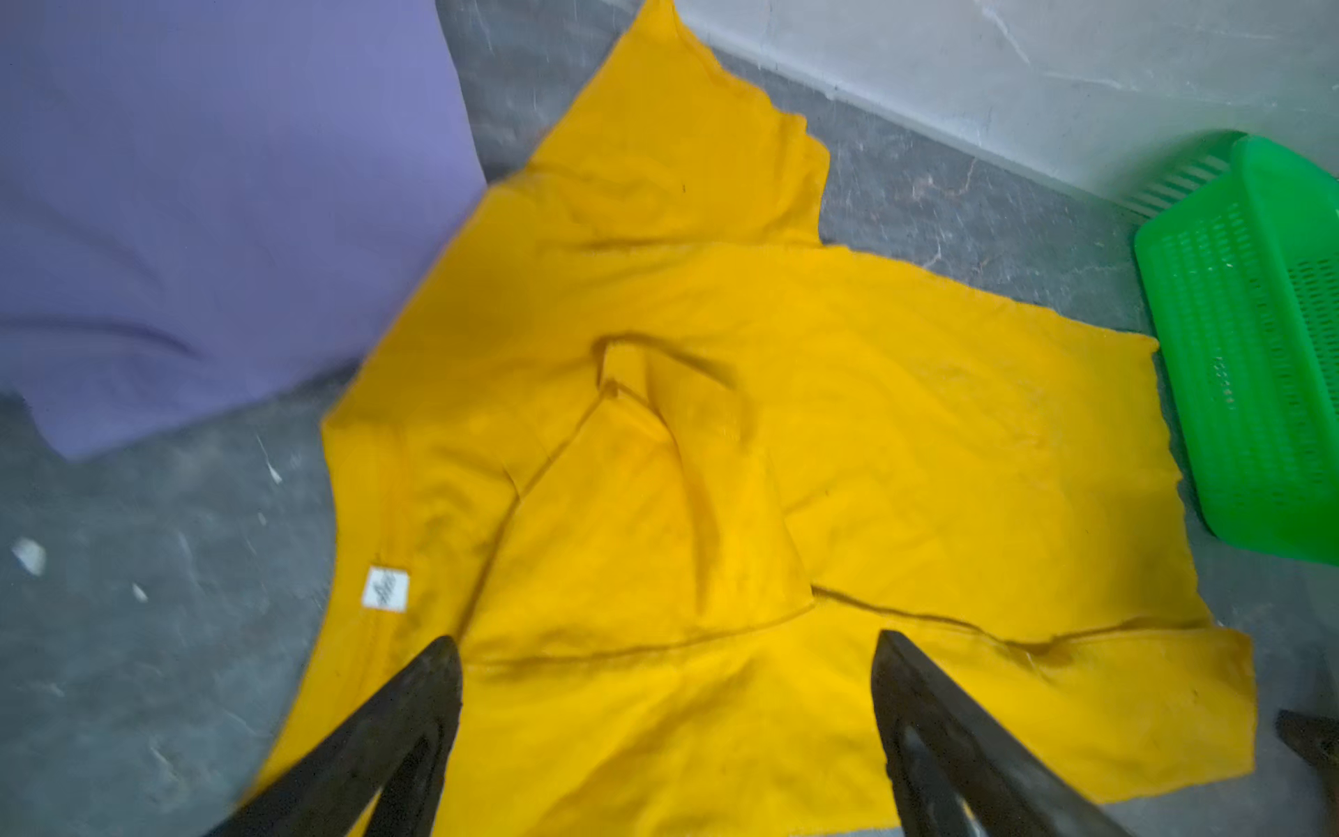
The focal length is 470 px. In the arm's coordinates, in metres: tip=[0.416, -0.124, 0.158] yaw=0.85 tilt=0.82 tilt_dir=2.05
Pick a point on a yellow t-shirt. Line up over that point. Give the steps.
Yellow t-shirt: at (694, 446)
Where the gripper would land: (561, 599)
Offset right in the picture ≈ 0.068 m
Offset up in the picture ≈ 0.072 m
Picture right, in the arm's axes = (cos(yaw), sin(yaw)) = (cos(0.85), sin(0.85)) = (0.660, 0.751)
Picture up, in the arm's axes = (-sin(yaw), cos(yaw)) = (-0.751, 0.660)
Move = offset right × picture right + offset up × picture up = 0.068 × (0.660, 0.751) + 0.072 × (-0.751, 0.660) = (-0.009, 0.099) m
Target = tip + move = (0.416, -0.124) + (-0.009, 0.099) = (0.407, -0.025) m
Distance to move = √((-0.009)² + 0.099²) = 0.099 m
Already lined up (within 0.02 m)? 0.099 ≥ 0.02, so no
